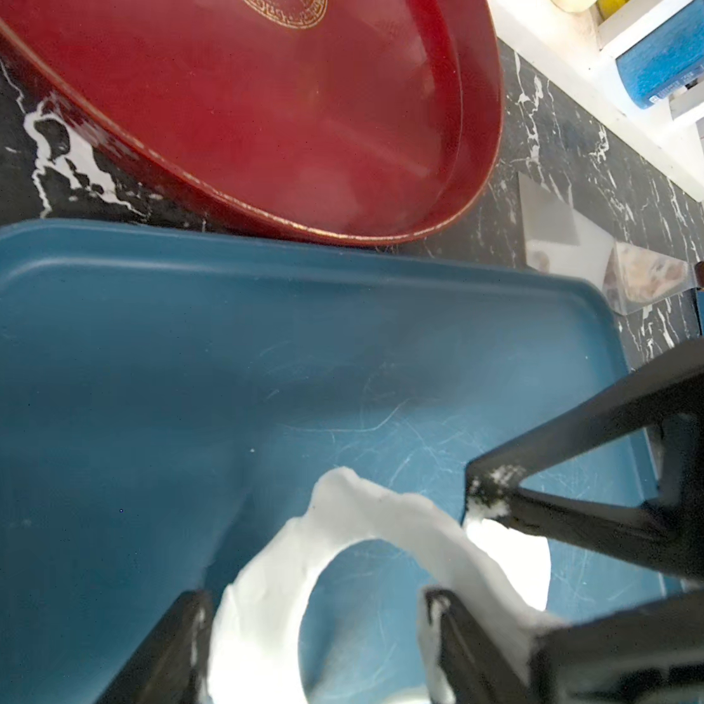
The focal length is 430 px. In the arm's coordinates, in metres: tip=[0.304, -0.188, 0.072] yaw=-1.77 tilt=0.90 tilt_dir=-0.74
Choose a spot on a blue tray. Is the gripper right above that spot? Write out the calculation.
Blue tray: at (153, 376)
Going straight down, the gripper lands at: (233, 576)
Offset right in the image ≈ -0.029 m
Offset up in the image ≈ 0.061 m
Image right, in the arm's axes = (cos(yaw), sin(yaw)) = (cos(-1.77), sin(-1.77)) = (-0.198, -0.980)
Image up, in the arm's axes = (-sin(yaw), cos(yaw)) = (0.980, -0.198)
Move = offset right × image right + offset up × image up = -0.029 × (-0.198, -0.980) + 0.061 × (0.980, -0.198) = (0.066, 0.016) m
Goal = tip + move = (0.304, -0.188) + (0.066, 0.016) = (0.370, -0.172) m
Length of the move = √(0.066² + 0.016²) = 0.068 m
Lined up (within 0.02 m)? 0.068 ≥ 0.02, so no
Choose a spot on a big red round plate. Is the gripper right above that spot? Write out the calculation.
Big red round plate: at (310, 117)
Going straight down, the gripper lands at: (233, 576)
Offset right in the image ≈ 0.031 m
Offset up in the image ≈ 0.190 m
Image right, in the arm's axes = (cos(yaw), sin(yaw)) = (cos(-1.77), sin(-1.77)) = (-0.198, -0.980)
Image up, in the arm's axes = (-sin(yaw), cos(yaw)) = (0.980, -0.198)
Move = offset right × image right + offset up × image up = 0.031 × (-0.198, -0.980) + 0.190 × (0.980, -0.198) = (0.180, -0.068) m
Goal = tip + move = (0.304, -0.188) + (0.180, -0.068) = (0.484, -0.256) m
Length of the move = √(0.180² + (-0.068)²) = 0.192 m
Lined up (within 0.02 m)? 0.192 ≥ 0.02, so no
